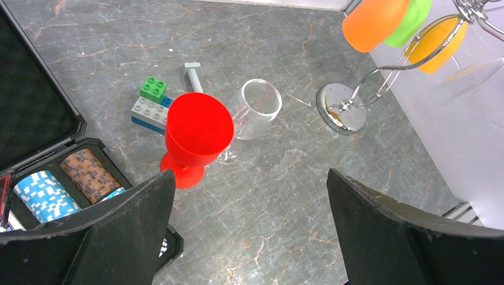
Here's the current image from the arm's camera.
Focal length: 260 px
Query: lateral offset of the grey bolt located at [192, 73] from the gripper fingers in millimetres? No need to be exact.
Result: 119 mm left
